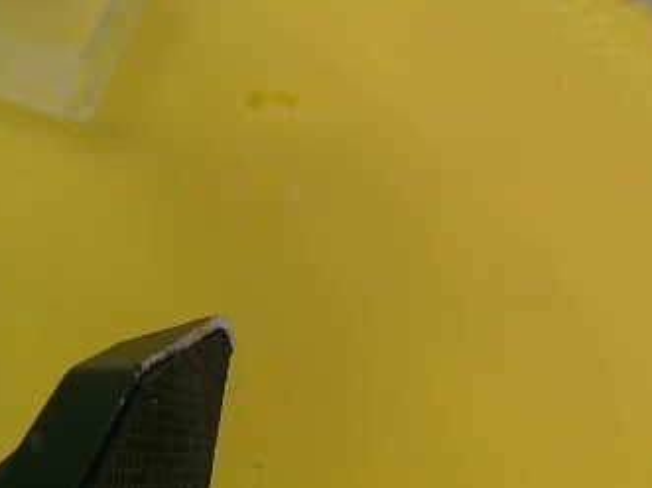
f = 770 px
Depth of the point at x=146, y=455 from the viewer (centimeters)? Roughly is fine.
7 cm
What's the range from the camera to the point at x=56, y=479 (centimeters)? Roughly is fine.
6 cm
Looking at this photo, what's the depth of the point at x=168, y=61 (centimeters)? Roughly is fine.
21 cm
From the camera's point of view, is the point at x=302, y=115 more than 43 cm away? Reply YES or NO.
NO
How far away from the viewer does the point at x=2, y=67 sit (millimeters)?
188 mm
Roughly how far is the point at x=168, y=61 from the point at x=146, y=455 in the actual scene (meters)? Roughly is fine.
0.16 m
